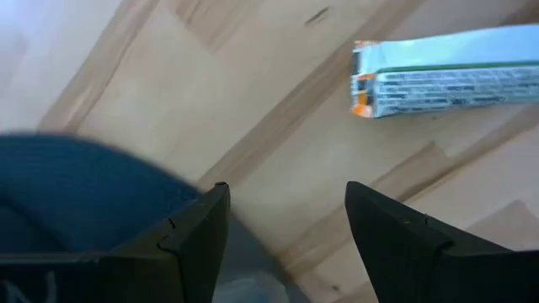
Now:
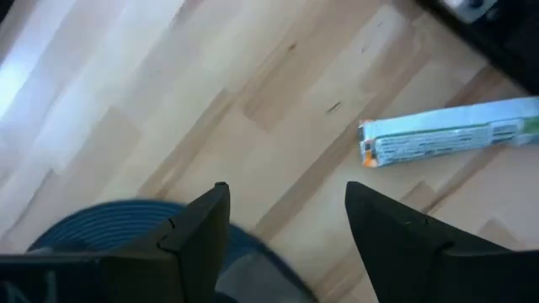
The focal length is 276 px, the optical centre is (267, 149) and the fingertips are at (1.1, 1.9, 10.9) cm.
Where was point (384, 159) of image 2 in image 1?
[385, 107]
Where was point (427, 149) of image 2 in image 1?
[458, 96]
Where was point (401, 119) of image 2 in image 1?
[424, 42]
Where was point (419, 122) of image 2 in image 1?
[454, 50]
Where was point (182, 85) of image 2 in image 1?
out of view
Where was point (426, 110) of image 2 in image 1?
[469, 29]
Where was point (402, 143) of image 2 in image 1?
[420, 84]
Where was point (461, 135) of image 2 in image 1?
[521, 78]
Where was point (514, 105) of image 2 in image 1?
out of view
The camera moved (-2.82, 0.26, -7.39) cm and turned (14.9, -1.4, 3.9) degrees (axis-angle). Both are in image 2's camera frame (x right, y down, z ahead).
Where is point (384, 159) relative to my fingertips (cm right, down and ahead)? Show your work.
Match in image 1: (385, 107)
Lens distortion: small
Without the rotation = (385, 107) rotated by (-14.9, 1.4, -3.9) degrees = (391, 171)
Shift in y = 171 - 159 = 12 px
Pixels from centre = 171 - 149 = 22 px
Depth = (focal length * move down - pixels from centre * move ahead) / shift = (276 * 0.26 - 22 * (-7.39)) / 12 = (71.76 - (-162.58)) / 12 = 234.34 / 12 = 19.5 cm
Right of the camera = (x - centre x) * depth / focal length = (384 - 267) * 19.5 / 276 = 8.3 cm
Down from the camera = (y - centre y) * depth / focal length = (159 - 149) * 19.5 / 276 = 0.7 cm
Offset = (right, down, depth) - fingertips = (8.3, 0.7, 19.5) - (1.1, 1.9, 10.9) = (7.2, -1.2, 8.6) cm
If I closed now, would that point be between the fingertips? no
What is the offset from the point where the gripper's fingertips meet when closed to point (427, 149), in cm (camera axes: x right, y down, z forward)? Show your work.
Match in image 1: (458, 96)
Lens distortion: small
Without the rotation = (458, 96) rotated by (-14.9, 1.4, -3.9) degrees = (462, 155)
Shift in x = 462 - 427 = 35 px
Pixels from centre = 462 - 267 = 195 px
Depth = (focal length * move right - pixels from centre * move ahead) / shift = (276 * (-2.82) - 195 * (-7.39)) / 35 = (-778.32 - (-1441.05)) / 35 = 662.73 / 35 = 18.9 cm
Right of the camera = (x - centre x) * depth / focal length = (427 - 267) * 18.9 / 276 = 11.0 cm
Down from the camera = (y - centre y) * depth / focal length = (149 - 149) * 18.9 / 276 = 0.0 cm
Offset = (right, down, depth) - fingertips = (11.0, 0.0, 18.9) - (1.1, 1.9, 10.9) = (9.9, -1.9, 8.0) cm
If I closed now, would that point be between the fingertips? no
